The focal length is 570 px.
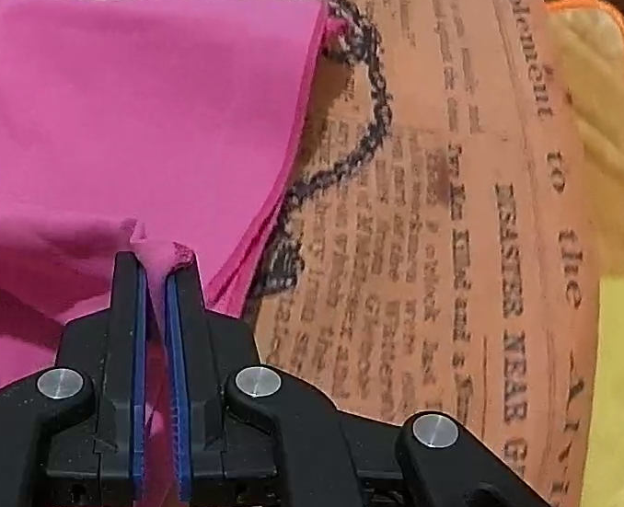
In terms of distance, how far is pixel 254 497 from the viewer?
0.074 m

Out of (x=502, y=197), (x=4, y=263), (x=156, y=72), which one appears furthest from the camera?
(x=502, y=197)

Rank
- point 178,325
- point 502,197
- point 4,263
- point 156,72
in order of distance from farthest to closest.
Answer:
point 502,197 → point 156,72 → point 4,263 → point 178,325

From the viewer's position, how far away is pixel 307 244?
0.210m

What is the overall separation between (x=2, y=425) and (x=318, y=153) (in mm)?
197

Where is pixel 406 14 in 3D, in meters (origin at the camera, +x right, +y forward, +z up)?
(0.062, 0.316, 0.137)

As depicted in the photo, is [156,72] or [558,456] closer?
[558,456]

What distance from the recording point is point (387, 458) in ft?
0.259

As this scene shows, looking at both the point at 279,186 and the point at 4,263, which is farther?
the point at 279,186

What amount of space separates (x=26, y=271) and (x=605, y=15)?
1.163 feet

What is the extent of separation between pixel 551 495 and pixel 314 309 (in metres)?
0.119

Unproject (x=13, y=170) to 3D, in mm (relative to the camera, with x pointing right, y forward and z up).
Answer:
(-109, 187, 28)

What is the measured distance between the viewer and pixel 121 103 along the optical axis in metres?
0.212

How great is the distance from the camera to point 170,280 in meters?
0.110

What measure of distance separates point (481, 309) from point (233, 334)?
0.149 m

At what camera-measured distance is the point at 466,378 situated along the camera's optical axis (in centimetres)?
20.4

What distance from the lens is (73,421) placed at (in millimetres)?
73

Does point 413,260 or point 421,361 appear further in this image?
point 413,260

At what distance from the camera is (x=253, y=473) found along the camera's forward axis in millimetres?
73

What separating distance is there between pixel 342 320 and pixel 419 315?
3.3cm

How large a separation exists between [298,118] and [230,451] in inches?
6.56

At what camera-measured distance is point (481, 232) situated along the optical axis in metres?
0.243

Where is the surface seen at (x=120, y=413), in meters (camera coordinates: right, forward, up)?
(-0.026, 0.077, -0.024)
